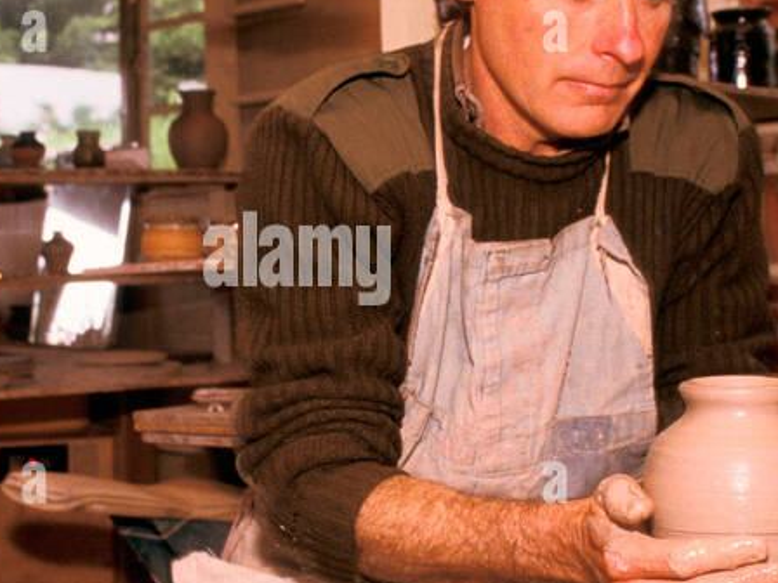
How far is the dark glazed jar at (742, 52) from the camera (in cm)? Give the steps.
Edges: (742, 6), (742, 89)
Physical size ≈ 17.1 cm
Size in pixels = 89 - 6 = 83 px
Focal length ≈ 1480 px
Depth = focal length × physical size / size in pixels = 1480 × 17.1 / 83 = 304.9 cm
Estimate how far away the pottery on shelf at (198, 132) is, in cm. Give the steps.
Edges: (198, 83), (198, 170)
Physical size ≈ 27.8 cm
Size in pixels = 170 - 83 = 87 px
Depth = focal length × physical size / size in pixels = 1480 × 27.8 / 87 = 472.9 cm
